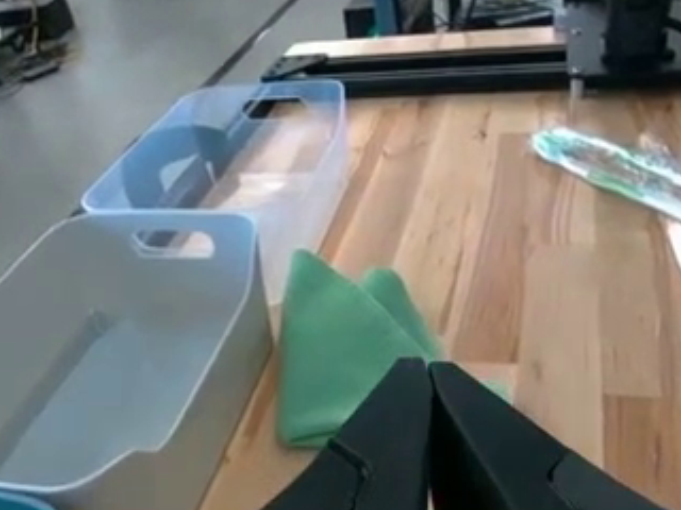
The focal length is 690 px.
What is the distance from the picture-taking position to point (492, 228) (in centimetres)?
49.7

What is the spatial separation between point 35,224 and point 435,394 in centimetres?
270.7

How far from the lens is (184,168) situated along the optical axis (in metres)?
0.594

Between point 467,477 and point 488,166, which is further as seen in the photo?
point 488,166

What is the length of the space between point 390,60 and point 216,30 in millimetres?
3702

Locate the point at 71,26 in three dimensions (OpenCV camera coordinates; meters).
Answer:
(-1.795, -1.525, 4.713)

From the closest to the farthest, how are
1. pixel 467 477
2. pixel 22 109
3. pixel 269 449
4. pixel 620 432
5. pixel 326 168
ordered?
pixel 467 477 → pixel 620 432 → pixel 269 449 → pixel 326 168 → pixel 22 109

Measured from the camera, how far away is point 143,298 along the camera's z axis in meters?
0.457

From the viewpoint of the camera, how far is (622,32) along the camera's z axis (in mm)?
632

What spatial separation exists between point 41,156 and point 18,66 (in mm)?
1435

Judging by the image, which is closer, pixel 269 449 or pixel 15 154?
pixel 269 449

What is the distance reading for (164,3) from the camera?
493.9 centimetres

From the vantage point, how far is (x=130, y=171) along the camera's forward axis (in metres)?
0.526

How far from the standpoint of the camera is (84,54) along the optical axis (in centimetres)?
421.3

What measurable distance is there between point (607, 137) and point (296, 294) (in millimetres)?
319

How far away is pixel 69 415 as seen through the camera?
40.3cm

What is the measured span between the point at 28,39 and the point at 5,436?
4592 mm

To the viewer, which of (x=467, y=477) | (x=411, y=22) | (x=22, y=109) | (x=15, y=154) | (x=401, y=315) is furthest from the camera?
(x=22, y=109)

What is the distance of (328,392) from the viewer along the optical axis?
1.212 ft

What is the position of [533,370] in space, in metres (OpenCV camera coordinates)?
(0.107, 0.064, 0.376)

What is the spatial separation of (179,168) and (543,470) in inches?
21.74

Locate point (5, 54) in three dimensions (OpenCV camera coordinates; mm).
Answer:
(-1978, -1186, 4170)

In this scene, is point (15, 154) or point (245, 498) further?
point (15, 154)
